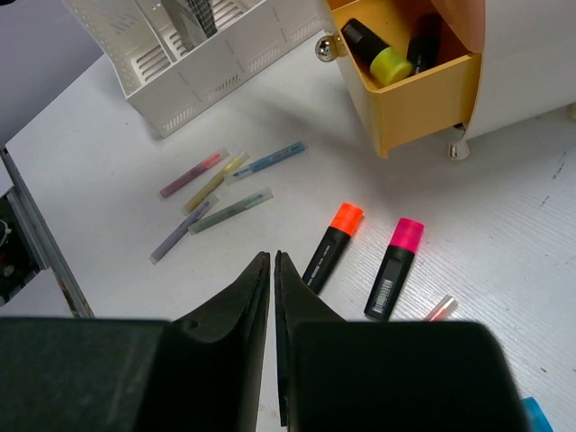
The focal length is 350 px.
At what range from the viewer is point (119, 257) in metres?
0.487

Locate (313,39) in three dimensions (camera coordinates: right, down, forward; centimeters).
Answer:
(4.0, -28.5, 54.8)

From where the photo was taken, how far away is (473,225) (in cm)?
34.8

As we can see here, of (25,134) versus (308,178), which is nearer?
(308,178)

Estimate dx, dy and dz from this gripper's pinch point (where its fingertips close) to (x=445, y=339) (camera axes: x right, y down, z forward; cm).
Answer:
(2.1, -0.5, -11.6)

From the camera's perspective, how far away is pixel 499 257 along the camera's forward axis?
0.328 metres

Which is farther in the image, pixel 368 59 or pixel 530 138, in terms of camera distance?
pixel 530 138

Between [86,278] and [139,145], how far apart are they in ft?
0.743

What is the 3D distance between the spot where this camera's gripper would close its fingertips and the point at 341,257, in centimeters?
24.0

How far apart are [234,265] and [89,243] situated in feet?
0.827

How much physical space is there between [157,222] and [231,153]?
142mm

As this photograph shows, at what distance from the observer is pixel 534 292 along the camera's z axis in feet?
1.008

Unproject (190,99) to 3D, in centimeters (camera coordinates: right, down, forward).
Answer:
(-14.9, -18.5, 53.3)

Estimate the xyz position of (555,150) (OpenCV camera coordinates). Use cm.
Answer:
(27.1, -7.1, 35.2)

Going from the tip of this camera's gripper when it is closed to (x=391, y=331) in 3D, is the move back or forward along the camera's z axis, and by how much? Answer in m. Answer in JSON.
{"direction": "back", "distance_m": 0.116}

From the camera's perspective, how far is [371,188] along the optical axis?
404mm

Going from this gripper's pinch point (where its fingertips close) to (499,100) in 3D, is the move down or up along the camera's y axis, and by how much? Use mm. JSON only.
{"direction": "up", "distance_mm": 108}

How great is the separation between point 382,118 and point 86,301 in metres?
0.445

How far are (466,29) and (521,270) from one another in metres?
0.216

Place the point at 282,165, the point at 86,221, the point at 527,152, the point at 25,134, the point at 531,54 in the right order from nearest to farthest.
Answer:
the point at 531,54
the point at 527,152
the point at 282,165
the point at 86,221
the point at 25,134

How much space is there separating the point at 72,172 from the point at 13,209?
0.121m

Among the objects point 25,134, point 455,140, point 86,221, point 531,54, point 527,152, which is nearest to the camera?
point 531,54

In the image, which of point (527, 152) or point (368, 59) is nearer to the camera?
point (368, 59)

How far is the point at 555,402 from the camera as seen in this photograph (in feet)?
0.889

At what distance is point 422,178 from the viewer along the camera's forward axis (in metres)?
0.388

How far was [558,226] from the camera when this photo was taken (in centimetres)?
32.3

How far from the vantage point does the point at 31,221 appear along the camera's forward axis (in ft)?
1.928
